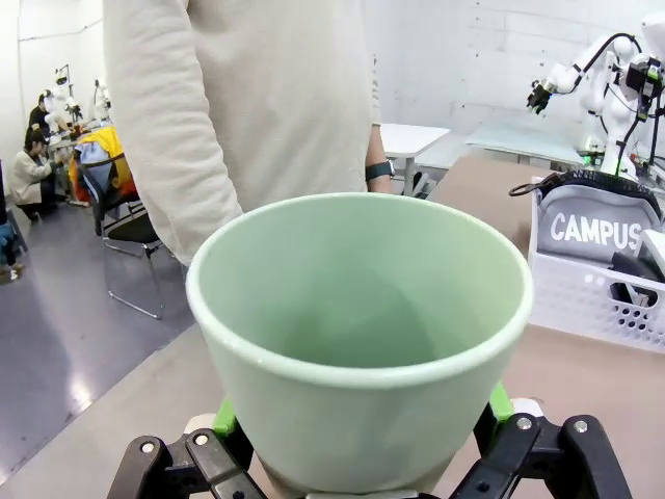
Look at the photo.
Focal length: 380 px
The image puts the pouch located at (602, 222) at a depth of seventeen inches.
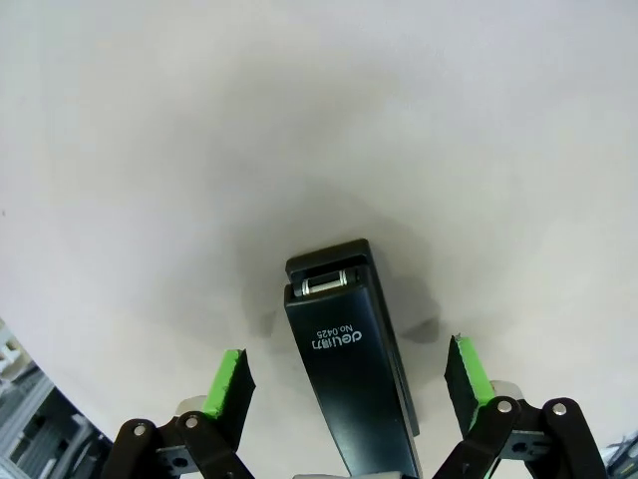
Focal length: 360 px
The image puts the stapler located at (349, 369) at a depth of four inches.
